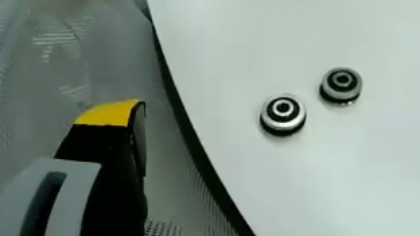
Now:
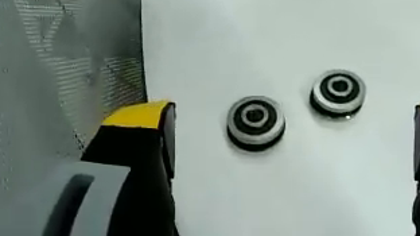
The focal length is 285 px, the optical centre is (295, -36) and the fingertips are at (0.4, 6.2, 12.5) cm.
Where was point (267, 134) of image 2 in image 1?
[294, 122]
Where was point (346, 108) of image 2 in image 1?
[348, 96]
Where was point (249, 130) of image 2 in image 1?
[280, 119]
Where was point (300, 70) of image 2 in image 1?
[309, 69]
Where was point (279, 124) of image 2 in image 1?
[302, 113]
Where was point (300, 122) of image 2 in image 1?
[315, 110]
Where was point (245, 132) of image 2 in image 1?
[277, 121]
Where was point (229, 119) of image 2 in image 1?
[262, 111]
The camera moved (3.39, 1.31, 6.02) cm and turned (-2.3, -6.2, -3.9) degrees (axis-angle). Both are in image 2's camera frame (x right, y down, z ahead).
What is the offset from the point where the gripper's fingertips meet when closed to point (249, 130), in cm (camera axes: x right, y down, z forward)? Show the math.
In image 1: (280, 119)
Lens distortion: large, but it mostly cancels out here
Corrected for the turn = (280, 119) rotated by (2.3, 6.2, 3.9) degrees = (301, 104)
Disparity in x = 301 - 249 = 52 px
Pixels from centre = 301 - 295 = 6 px
Depth = (focal length * move right - pixels from centre * move ahead) / disparity = (285 * 3.39 - 6 * 6.02) / 52 = (966.15 - 36.12) / 52 = 930.03 / 52 = 17.9 cm
Right of the camera ≈ -3.3 cm
Down from the camera ≈ 11.9 cm
From the fingertips = (right, down, depth) - fingertips = (-3.3, 11.9, 17.9) - (0.4, 6.2, 12.5) = (-3.7, 5.7, 5.4) cm
Is that point where the fingertips would close? no
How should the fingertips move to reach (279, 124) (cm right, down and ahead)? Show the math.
In image 1: (302, 113)
Lens distortion: large, but it mostly cancels out here
Corrected for the turn = (302, 113) rotated by (2.3, 6.2, 3.9) degrees = (323, 101)
Disparity in x = 323 - 279 = 44 px
Pixels from centre = 323 - 295 = 28 px
Depth = (focal length * move right - pixels from centre * move ahead) / disparity = (285 * 3.39 - 28 * 6.02) / 44 = (966.15 - 168.56) / 44 = 797.59 / 44 = 18.1 cm
Right of the camera ≈ -1.2 cm
Down from the camera ≈ 11.4 cm
From the fingertips = (right, down, depth) - fingertips = (-1.2, 11.4, 18.1) - (0.4, 6.2, 12.5) = (-1.6, 5.2, 5.6) cm
Is that point where the fingertips would close? no
